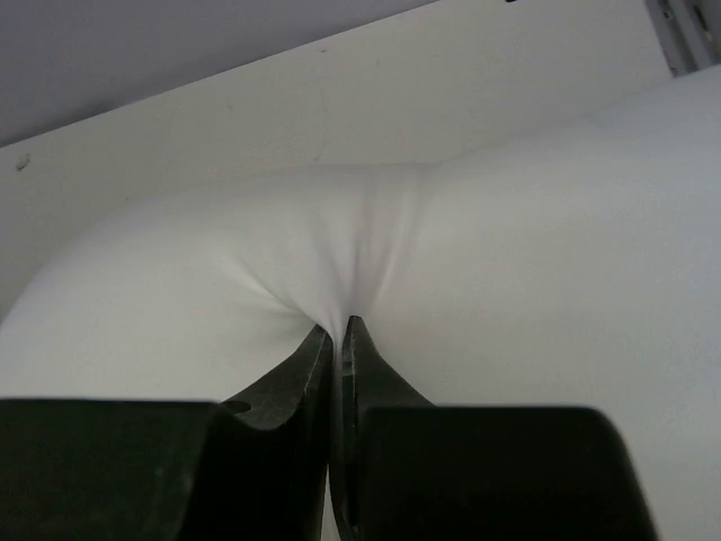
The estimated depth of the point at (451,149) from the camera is 41.2 cm.
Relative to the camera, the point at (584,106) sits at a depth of 37.9 cm.
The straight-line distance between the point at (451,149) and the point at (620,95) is 14.7 cm.
